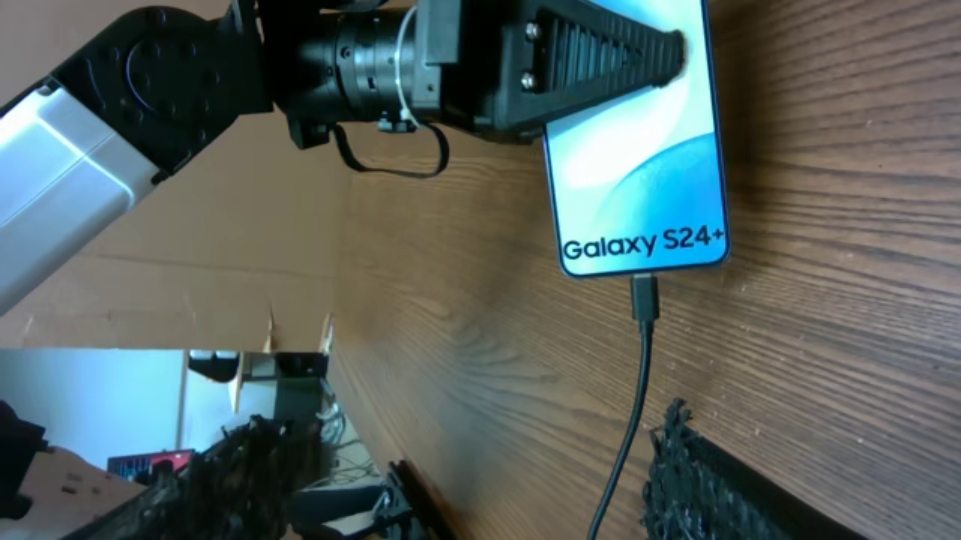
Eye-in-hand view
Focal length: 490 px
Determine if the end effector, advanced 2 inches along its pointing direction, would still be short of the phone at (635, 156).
Yes
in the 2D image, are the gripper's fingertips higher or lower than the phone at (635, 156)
Lower
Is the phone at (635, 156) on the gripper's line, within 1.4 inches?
No
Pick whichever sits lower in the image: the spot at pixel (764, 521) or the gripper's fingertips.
The spot at pixel (764, 521)
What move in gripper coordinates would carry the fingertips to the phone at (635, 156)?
2.7 inches to the right, 1.1 inches up, 5.5 inches forward
